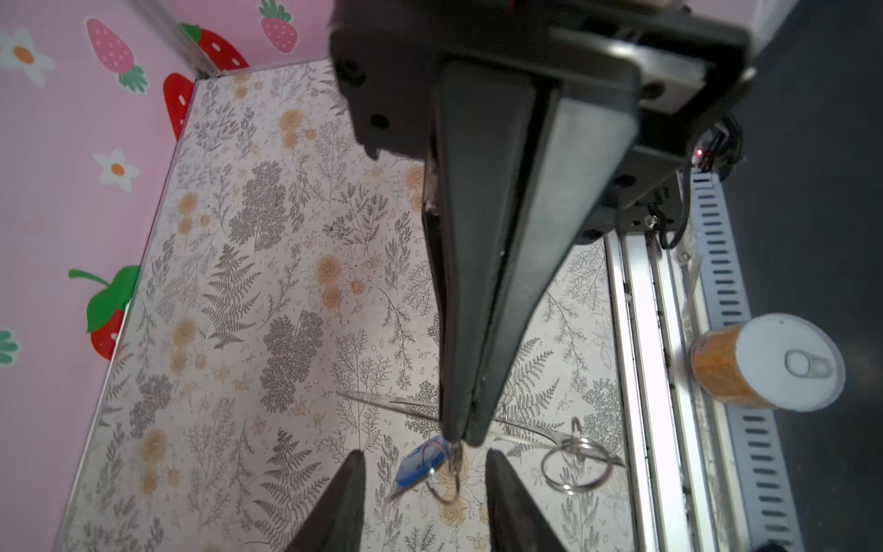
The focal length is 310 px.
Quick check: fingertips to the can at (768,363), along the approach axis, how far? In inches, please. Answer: 5.7 in
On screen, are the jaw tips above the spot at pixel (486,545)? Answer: yes
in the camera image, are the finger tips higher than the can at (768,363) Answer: no
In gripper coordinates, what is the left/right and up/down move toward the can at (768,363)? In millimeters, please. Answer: 293 mm right, 81 mm down
